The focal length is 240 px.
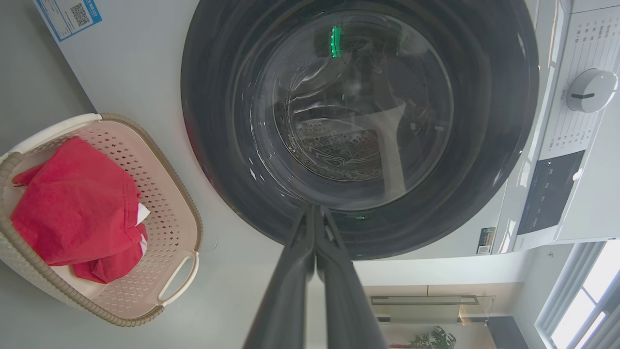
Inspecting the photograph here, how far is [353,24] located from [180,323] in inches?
28.29

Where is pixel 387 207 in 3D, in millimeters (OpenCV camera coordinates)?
(123, 30, 384)

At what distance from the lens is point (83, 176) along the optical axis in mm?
322

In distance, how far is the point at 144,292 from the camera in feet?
1.242

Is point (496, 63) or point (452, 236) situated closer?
point (496, 63)

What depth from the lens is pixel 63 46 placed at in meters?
0.306

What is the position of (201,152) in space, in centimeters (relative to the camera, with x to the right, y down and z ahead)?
(-15.6, -5.1, 33.5)

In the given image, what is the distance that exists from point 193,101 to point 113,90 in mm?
142

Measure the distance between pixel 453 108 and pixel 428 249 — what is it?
24.3 cm

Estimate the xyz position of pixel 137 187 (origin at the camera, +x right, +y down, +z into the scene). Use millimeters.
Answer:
(-280, -2, 373)

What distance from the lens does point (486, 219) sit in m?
0.363

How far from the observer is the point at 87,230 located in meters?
0.288

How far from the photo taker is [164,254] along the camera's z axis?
0.425m

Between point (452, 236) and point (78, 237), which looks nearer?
point (78, 237)

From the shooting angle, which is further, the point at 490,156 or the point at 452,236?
the point at 452,236

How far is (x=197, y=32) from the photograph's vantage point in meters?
0.270

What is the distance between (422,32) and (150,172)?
0.432 metres

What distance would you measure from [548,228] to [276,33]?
0.514 metres

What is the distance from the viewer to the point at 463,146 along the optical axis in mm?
299

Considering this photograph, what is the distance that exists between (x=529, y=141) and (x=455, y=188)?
108 mm

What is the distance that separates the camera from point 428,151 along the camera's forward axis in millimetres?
339
